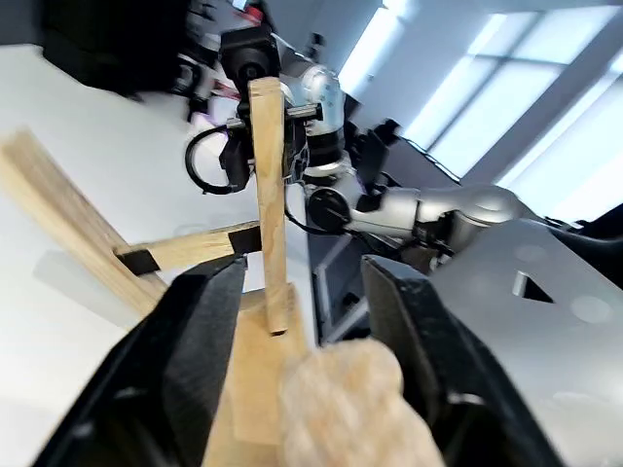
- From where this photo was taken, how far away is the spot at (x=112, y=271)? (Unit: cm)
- 25.9 cm.
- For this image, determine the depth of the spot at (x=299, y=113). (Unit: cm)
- 23.6 cm.
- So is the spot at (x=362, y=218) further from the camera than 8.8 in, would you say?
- Yes.
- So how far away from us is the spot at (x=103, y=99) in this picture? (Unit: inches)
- 25.3 in.
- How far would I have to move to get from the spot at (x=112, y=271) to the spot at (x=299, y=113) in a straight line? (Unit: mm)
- 210 mm.
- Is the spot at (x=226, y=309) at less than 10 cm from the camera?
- Yes.
